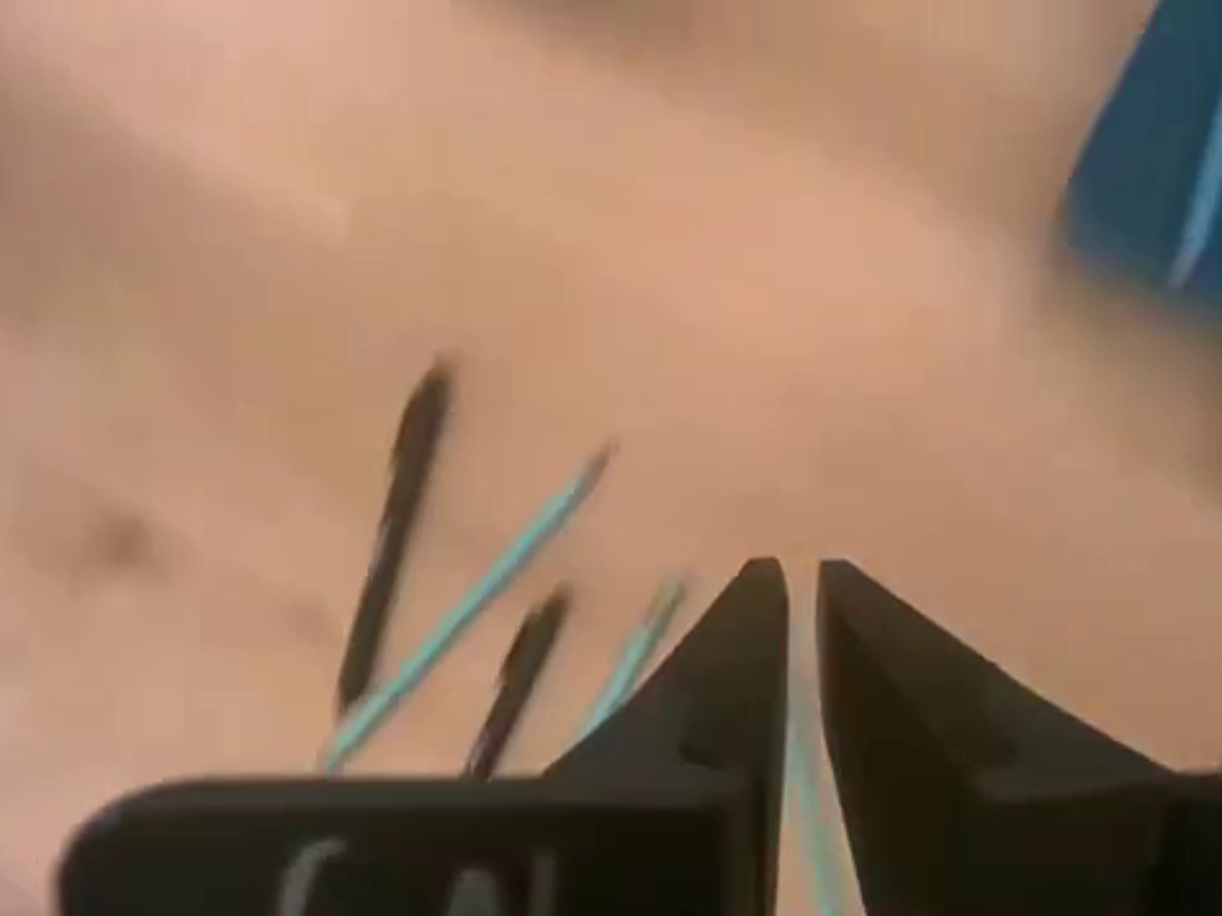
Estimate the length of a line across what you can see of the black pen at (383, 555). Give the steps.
Actual size: about 14.9 cm
Edge pixels: (339, 711), (439, 362)
Size in the image = sqrt((439 - 339)^2 + (711 - 362)^2) = 363 px
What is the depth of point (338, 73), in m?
0.31
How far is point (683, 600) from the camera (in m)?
0.31
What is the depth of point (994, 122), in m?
0.27
